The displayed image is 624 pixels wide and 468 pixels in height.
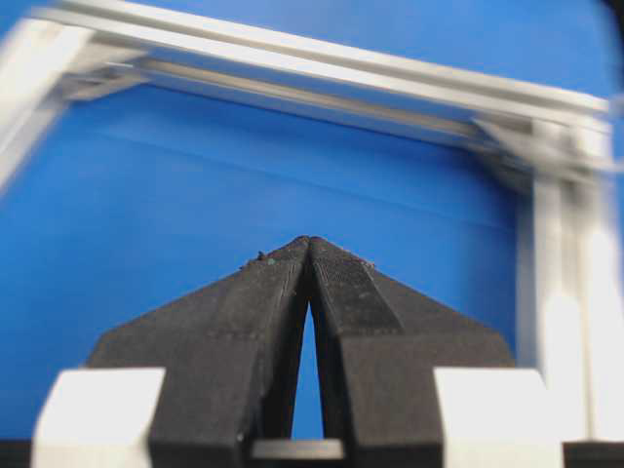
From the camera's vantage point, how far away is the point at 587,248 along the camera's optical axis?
0.865ft

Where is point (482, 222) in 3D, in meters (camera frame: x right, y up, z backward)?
(0.083, 0.003, -0.284)

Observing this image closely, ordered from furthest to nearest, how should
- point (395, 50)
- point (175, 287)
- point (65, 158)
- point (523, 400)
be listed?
1. point (395, 50)
2. point (65, 158)
3. point (175, 287)
4. point (523, 400)

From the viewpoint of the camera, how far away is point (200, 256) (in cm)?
23.2

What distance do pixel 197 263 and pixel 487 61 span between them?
216 mm

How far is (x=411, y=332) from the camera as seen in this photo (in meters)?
0.08

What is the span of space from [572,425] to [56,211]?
0.20 meters

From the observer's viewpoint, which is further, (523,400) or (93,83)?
(93,83)

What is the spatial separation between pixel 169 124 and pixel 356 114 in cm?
8.4

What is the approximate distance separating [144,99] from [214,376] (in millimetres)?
236

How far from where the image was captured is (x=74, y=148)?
25.8 centimetres

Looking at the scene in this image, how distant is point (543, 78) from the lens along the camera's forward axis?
1.149 feet

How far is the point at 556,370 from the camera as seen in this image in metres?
0.22

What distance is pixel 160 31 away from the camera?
277mm

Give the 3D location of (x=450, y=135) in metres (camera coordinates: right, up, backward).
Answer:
(0.075, 0.047, -0.310)

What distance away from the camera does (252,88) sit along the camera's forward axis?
0.28 metres

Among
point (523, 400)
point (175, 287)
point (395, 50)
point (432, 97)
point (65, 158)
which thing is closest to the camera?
point (523, 400)

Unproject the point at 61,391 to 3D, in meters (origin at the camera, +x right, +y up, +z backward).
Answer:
(-0.025, -0.017, -0.065)

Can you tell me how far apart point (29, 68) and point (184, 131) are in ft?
0.22

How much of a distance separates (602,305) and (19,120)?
235mm

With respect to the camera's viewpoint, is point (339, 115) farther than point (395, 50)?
No

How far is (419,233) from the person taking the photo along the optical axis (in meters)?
0.27
